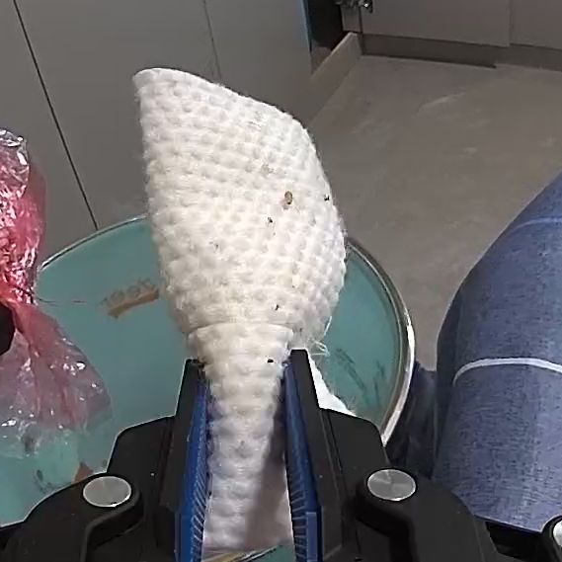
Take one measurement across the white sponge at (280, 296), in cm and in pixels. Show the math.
Real size ~ 3.8 cm
Edges: (174, 314), (340, 286)
Size in the image = sqrt((340 - 174)**2 + (314 - 286)**2) = 168 px
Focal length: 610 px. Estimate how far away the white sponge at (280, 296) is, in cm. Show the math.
Distance from the camera = focal length * real size / size in the image = 610 * 3.8 / 168 = 13.8 cm
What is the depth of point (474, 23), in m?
1.594
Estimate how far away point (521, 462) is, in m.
0.169
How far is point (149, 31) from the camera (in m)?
0.899
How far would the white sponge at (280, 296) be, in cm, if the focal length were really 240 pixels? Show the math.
Distance from the camera = focal length * real size / size in the image = 240 * 3.8 / 168 = 5.4 cm
